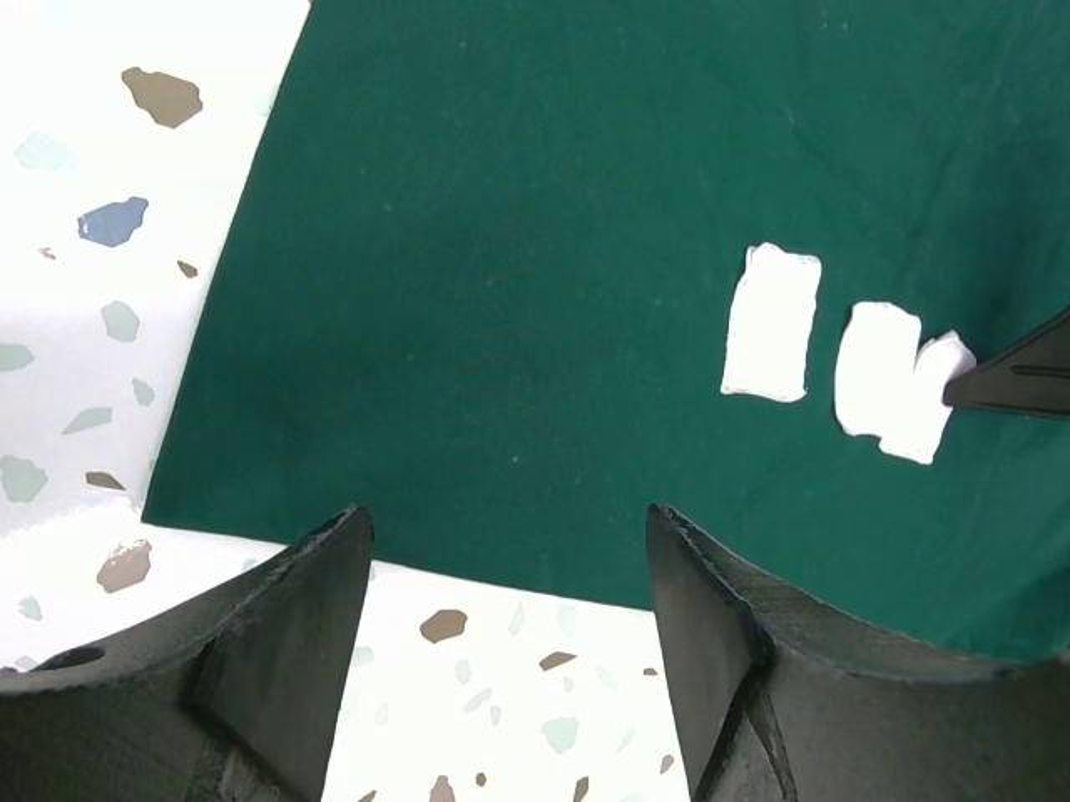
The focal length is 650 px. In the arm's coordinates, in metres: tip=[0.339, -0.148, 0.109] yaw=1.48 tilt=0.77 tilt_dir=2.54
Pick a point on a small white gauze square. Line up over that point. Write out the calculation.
Small white gauze square: pixel (771, 321)
Spot straight below the gripper: (405, 428)
Gap right in the image ≈ 0.172 m
Gap up in the image ≈ 0.035 m
Image right, in the arm's axes = (cos(yaw), sin(yaw)) = (cos(1.48), sin(1.48)) = (0.091, 0.996)
Image up, in the arm's axes = (-sin(yaw), cos(yaw)) = (-0.996, 0.091)
Move = gap right · image right + gap up · image up = 0.172 · (0.091, 0.996) + 0.035 · (-0.996, 0.091) = (-0.019, 0.174) m
Goal = tip + move = (0.339, -0.148) + (-0.019, 0.174) = (0.320, 0.026) m
Distance to move = √((-0.019)² + 0.174²) = 0.175 m
Lined up before moving (within 0.02 m)? 0.175 ≥ 0.02, so no
